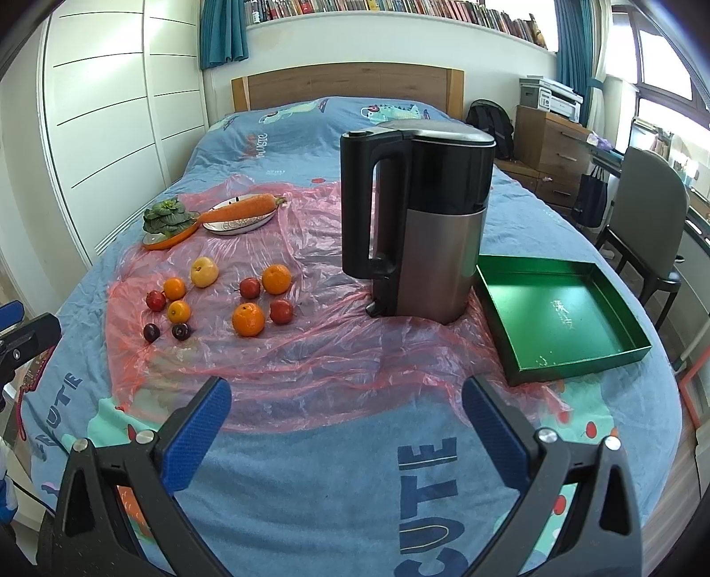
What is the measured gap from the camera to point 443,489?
0.639 ft

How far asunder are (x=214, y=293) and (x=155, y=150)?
1349 mm

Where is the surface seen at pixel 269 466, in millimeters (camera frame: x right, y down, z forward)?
(-73, 158, 216)

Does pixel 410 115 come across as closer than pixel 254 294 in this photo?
No

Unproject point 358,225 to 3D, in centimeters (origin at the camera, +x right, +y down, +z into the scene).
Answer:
(1.1, -6.5, 23.9)

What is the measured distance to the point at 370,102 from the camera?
118.2 cm

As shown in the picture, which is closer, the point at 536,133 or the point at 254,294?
the point at 254,294

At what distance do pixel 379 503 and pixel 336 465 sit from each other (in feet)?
0.18

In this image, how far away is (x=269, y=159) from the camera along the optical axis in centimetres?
102.4

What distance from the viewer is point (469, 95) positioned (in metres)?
1.34

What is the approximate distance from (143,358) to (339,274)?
12.68 inches

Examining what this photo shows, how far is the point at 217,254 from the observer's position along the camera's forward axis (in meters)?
0.48

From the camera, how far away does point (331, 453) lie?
0.23m

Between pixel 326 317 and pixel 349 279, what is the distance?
8.2 centimetres

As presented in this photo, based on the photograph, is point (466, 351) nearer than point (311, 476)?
No

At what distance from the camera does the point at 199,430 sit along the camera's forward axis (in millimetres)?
80

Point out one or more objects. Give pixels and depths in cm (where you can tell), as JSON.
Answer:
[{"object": "empty green tray", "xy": [559, 318], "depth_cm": 32.5}, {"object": "chair", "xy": [644, 222]}, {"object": "orange", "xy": [249, 320], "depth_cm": 33.5}]

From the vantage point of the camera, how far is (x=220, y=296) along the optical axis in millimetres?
397
